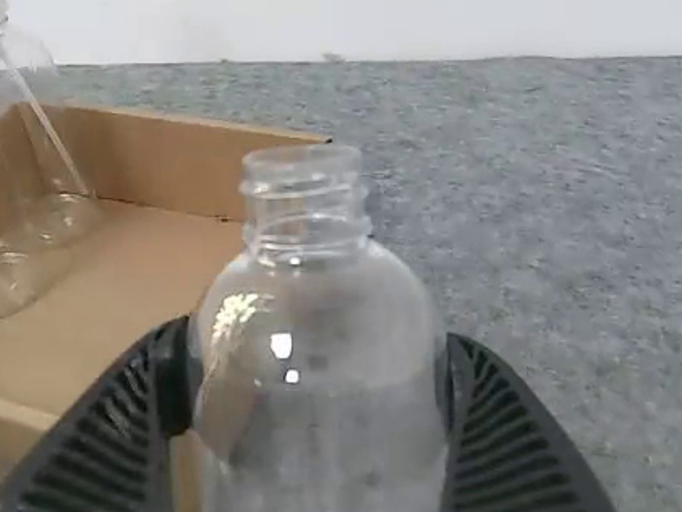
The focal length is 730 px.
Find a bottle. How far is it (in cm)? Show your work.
Pixel: (316, 342)
Edges: (200, 367), (444, 363)
Size in pixels = √((444 - 200)² + (367 - 363)²) = 244 px
Physical size ≈ 4.0 cm
Distance = focal length · physical size / size in pixels = 730 · 4.0 / 244 = 12.0 cm
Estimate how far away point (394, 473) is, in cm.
11.8
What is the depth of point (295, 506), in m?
0.12
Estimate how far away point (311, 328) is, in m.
0.12
